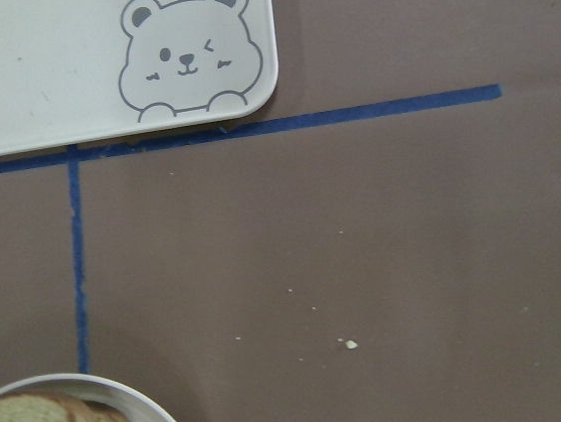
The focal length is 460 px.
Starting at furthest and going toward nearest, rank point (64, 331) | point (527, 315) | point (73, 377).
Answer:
1. point (64, 331)
2. point (73, 377)
3. point (527, 315)

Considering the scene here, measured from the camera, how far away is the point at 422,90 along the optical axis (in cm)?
32.5

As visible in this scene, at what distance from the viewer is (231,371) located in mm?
343

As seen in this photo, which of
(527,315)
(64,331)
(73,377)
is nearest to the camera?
(527,315)

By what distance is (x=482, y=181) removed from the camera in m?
0.32

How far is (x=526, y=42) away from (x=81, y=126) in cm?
33.4

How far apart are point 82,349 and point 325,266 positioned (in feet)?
0.67

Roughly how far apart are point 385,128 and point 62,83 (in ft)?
0.86

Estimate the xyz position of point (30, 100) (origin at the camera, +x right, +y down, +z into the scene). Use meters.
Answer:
(-0.207, -0.092, 0.384)

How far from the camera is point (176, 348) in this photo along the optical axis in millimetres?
352

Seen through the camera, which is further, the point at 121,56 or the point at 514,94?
the point at 121,56

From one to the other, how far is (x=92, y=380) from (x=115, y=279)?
7.5 centimetres

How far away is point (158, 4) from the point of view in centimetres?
36.5

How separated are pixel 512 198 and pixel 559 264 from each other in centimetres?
5.2

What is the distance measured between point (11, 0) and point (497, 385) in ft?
1.58

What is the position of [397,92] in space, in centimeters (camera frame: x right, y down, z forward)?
(8.3, -8.4, 32.8)

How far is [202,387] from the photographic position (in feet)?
1.14

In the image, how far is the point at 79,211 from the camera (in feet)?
1.22

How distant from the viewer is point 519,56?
1.028 feet

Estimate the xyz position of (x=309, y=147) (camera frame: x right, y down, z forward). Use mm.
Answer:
(21, -46, 339)

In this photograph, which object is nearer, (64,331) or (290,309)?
(290,309)

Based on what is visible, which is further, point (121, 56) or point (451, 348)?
point (121, 56)

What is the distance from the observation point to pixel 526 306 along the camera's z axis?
307mm
